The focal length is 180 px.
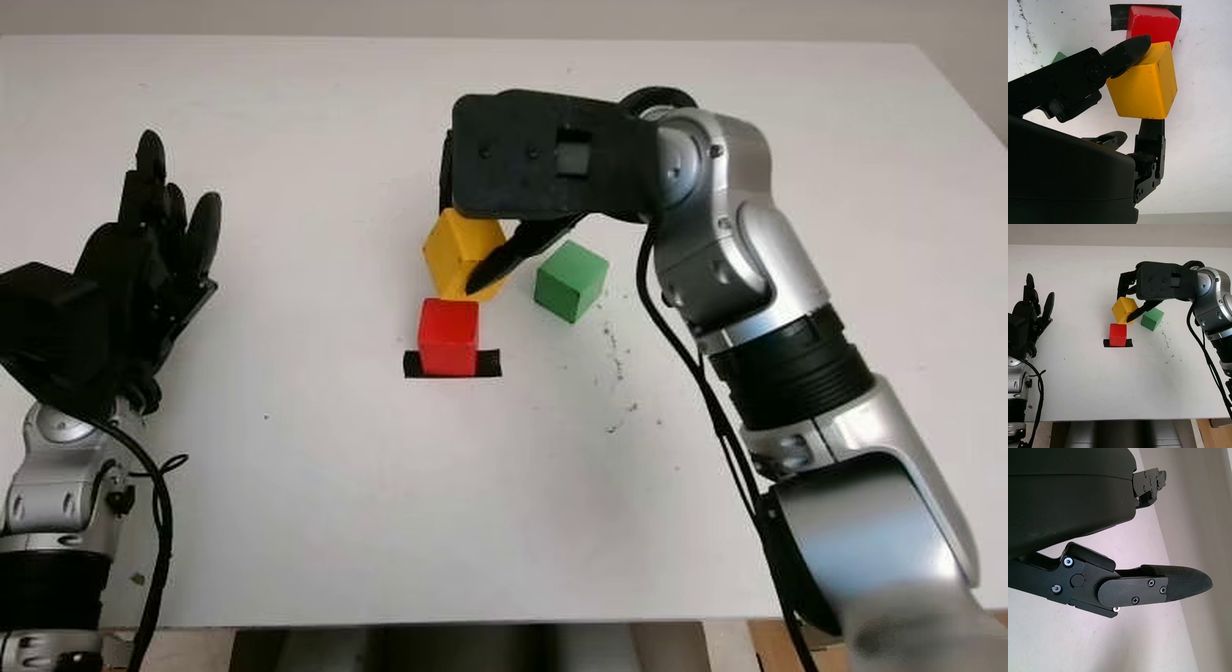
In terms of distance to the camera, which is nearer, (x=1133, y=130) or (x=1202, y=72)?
(x=1202, y=72)

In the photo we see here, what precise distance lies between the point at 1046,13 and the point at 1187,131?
0.997 ft

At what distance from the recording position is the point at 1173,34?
191mm

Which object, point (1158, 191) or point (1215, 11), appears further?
point (1158, 191)

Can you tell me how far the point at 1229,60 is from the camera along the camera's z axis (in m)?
0.265

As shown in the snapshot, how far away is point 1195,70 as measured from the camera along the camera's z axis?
27.4cm

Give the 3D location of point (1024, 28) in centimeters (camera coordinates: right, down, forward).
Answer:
(-12.0, -10.5, 22.8)

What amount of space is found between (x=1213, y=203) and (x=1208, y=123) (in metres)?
0.367

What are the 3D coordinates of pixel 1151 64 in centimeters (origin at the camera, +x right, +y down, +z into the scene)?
(2.0, -3.0, 11.7)

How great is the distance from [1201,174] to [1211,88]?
261 millimetres

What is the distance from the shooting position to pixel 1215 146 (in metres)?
0.391

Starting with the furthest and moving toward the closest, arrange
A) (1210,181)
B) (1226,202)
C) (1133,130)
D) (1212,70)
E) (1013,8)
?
(1226,202) → (1210,181) → (1133,130) → (1212,70) → (1013,8)

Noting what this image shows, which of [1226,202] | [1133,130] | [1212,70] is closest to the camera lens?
[1212,70]

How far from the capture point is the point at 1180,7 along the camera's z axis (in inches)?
8.63

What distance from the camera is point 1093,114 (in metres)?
0.321

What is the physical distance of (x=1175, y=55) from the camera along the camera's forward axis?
258 mm

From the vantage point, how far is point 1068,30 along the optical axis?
23.1cm

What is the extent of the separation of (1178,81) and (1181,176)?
282 mm

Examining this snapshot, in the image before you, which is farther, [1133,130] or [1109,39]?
[1133,130]

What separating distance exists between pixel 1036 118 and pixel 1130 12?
0.762 ft

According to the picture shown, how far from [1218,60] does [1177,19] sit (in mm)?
120

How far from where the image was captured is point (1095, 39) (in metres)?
0.240

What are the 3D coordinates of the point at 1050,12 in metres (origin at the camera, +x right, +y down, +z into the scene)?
(-0.084, -0.119, 0.218)
